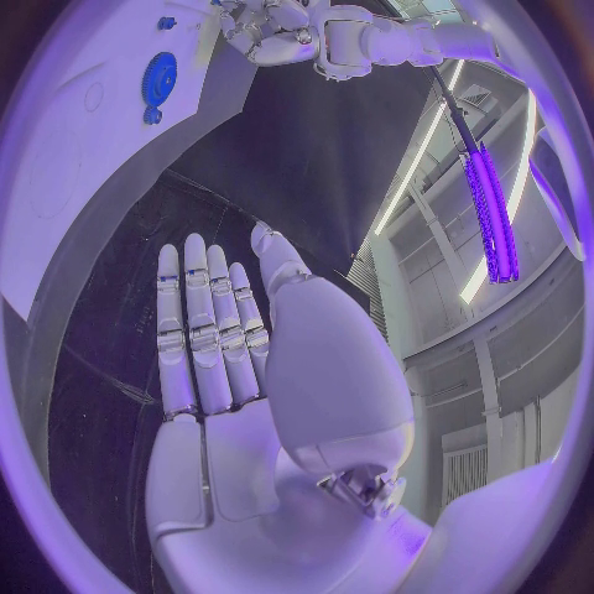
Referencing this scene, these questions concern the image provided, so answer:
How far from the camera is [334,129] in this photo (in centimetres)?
79.1

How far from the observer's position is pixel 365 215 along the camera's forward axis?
1143mm

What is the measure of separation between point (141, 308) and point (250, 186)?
72.6 centimetres

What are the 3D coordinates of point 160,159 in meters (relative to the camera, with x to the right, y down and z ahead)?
(-0.231, -0.194, 0.201)

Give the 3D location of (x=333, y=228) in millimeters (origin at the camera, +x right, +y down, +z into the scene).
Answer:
(289, -381, 1106)

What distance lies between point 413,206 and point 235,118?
3.31 m

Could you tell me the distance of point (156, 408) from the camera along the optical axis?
46.6cm

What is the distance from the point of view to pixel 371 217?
1.16 m

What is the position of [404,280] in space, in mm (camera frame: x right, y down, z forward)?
(1852, -216, 2397)

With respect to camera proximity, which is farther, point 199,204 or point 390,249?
point 390,249

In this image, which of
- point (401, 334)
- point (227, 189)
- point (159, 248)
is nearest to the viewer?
point (159, 248)

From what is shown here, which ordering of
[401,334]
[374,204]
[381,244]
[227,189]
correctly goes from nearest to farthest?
[227,189], [374,204], [401,334], [381,244]

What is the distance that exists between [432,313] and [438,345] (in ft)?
2.89

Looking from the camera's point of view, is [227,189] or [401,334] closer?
[227,189]

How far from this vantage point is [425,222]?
2.27 m

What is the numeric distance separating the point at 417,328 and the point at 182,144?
112.94 inches

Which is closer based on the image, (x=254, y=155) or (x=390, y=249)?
(x=254, y=155)

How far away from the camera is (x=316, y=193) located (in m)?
0.96

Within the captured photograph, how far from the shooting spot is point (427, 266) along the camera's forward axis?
7.566ft

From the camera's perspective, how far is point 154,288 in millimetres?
571

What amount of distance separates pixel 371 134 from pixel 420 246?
2220mm

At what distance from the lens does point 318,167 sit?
888mm

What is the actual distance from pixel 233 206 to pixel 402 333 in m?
2.02
